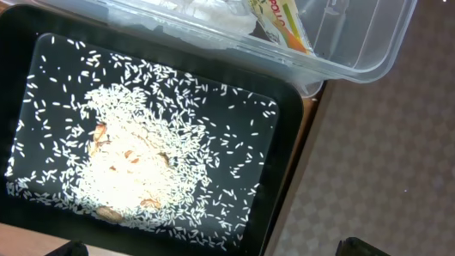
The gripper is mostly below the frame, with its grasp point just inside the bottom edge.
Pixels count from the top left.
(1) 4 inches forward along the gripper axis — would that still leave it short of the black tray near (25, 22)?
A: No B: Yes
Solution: B
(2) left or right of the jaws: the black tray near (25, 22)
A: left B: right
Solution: A
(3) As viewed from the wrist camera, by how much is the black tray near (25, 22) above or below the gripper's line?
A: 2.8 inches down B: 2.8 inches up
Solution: B
